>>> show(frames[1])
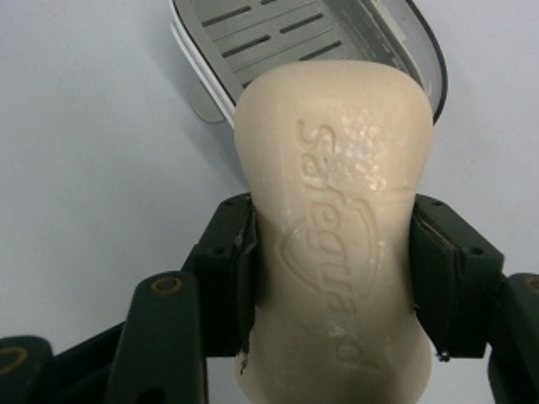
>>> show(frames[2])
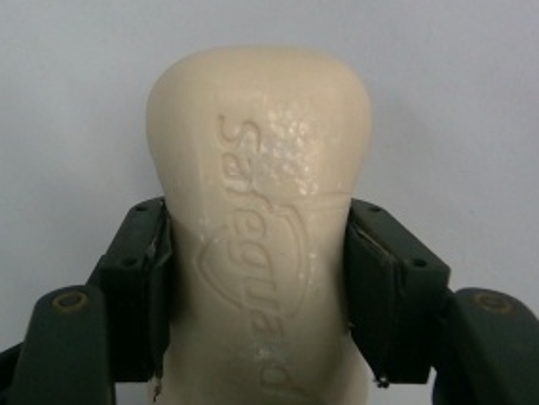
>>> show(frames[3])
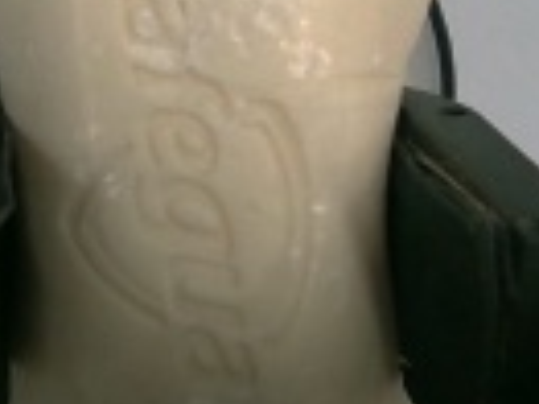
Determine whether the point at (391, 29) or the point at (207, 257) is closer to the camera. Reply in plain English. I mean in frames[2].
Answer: The point at (207, 257) is closer.
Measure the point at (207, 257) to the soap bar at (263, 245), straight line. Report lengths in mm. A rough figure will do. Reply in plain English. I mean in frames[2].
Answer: I'd say 11 millimetres.
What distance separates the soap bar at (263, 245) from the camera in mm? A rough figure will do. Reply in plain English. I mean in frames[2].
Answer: Its depth is about 79 millimetres.
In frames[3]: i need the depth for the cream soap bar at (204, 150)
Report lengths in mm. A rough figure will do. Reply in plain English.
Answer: Looks like 80 millimetres.
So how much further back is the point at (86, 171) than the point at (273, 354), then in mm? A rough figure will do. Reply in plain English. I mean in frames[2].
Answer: About 65 millimetres further away.
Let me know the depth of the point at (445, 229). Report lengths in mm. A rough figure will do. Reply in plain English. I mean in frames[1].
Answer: It's roughly 77 millimetres from the lens.
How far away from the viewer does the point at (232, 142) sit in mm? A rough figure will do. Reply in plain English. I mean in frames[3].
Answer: Looks like 80 millimetres.
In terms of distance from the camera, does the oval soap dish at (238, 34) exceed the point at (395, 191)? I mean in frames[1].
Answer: yes
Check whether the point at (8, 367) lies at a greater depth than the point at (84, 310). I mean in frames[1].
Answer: no
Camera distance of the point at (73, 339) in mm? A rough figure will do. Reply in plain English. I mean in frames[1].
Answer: The camera is 192 millimetres from the point at (73, 339).
